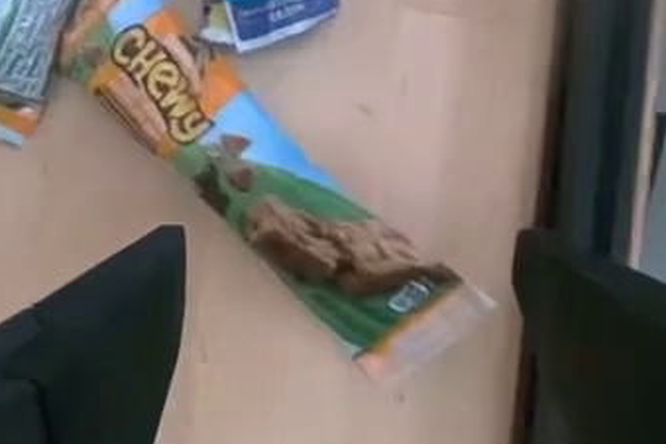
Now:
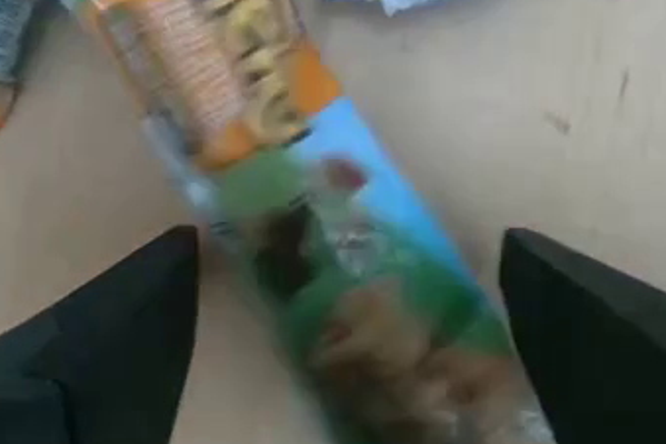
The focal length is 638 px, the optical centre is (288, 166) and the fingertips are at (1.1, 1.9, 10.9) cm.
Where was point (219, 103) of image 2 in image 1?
[155, 126]
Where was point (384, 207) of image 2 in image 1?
[261, 156]
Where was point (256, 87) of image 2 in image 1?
[171, 113]
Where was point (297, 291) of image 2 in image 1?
[227, 209]
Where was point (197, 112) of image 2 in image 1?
[146, 134]
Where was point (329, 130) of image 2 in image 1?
[225, 119]
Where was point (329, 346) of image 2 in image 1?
[254, 231]
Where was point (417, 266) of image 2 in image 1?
[289, 184]
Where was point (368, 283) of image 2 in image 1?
[261, 198]
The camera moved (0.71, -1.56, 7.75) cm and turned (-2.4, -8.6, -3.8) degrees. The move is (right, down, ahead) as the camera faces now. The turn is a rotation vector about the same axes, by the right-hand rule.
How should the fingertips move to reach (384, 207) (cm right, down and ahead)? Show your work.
In image 1: (261, 156)
Lens distortion: small
Without the rotation = (261, 156) rotated by (2.4, 8.6, 3.8) degrees = (359, 131)
Shift in y = 131 − 207 = -76 px
Pixels from centre = 131 − 166 = -35 px
Depth = (focal length × move down − pixels from centre × move ahead) / shift = (638 × (-1.56) − (-35) × 7.75) / (-76) = (-995.28 − (-271.25)) / (-76) = -724.03 / (-76) = 9.5 cm
Right of the camera = (x − centre x) × depth / focal length = (384 − 288) × 9.5 / 638 = 1.4 cm
Down from the camera = (y − centre y) × depth / focal length = (207 − 166) × 9.5 / 638 = 0.6 cm
Offset = (right, down, depth) − fingertips = (1.4, 0.6, 9.5) − (1.1, 1.9, 10.9) = (0.3, -1.3, -1.4) cm
Is that point where the fingertips would close? maybe
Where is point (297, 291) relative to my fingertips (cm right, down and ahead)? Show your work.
In image 1: (227, 209)
Lens distortion: small
Without the rotation = (227, 209) rotated by (2.4, 8.6, 3.8) degrees = (321, 181)
Shift in y = 181 − 291 = -110 px
Pixels from centre = 181 − 166 = 15 px
Depth = (focal length × move down − pixels from centre × move ahead) / shift = (638 × (-1.56) − 15 × 7.75) / (-110) = (-995.28 − 116.25) / (-110) = -1111.53 / (-110) = 10.1 cm
Right of the camera = (x − centre x) × depth / focal length = (297 − 288) × 10.1 / 638 = 0.1 cm
Down from the camera = (y − centre y) × depth / focal length = (291 − 166) × 10.1 / 638 = 2.0 cm
Offset = (right, down, depth) − fingertips = (0.1, 2.0, 10.1) − (1.1, 1.9, 10.9) = (-1.0, 0.1, -0.8) cm
Is that point where the fingertips would close? yes
